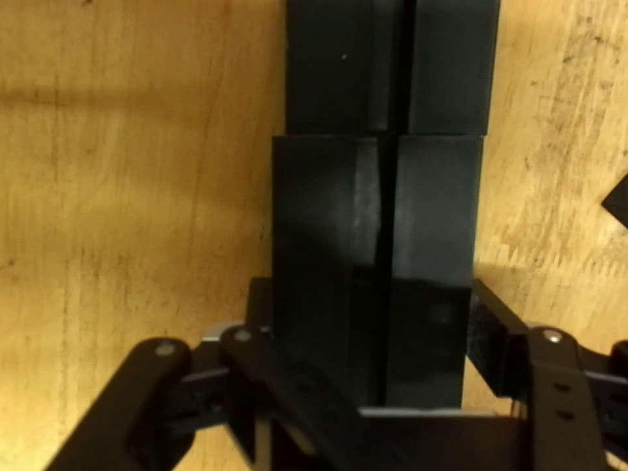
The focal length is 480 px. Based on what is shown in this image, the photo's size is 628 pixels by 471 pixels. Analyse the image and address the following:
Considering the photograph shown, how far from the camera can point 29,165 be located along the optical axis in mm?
155

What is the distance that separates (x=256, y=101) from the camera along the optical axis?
15.9 centimetres

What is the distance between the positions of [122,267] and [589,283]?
6.77 inches

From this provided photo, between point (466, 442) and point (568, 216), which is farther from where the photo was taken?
point (568, 216)

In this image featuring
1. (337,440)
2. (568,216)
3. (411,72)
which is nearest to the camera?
(337,440)

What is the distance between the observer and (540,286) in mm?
186

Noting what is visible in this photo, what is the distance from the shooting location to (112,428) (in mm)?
85

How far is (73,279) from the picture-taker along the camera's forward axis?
0.165 metres

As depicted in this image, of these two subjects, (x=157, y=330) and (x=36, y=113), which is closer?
(x=36, y=113)

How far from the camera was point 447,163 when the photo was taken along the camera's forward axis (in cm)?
14.0

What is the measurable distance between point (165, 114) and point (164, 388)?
9.5 centimetres

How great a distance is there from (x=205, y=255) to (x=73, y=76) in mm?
73

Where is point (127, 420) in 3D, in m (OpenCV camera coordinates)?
(-0.035, 0.035, 0.087)

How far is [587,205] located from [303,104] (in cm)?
11.3

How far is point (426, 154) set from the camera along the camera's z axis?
0.139m

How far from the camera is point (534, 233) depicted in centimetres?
18.1

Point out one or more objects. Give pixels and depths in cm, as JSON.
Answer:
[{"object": "black bar", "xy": [436, 216], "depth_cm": 14.3}]

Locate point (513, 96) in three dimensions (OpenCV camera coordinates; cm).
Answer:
(6.7, -4.7, 16.9)
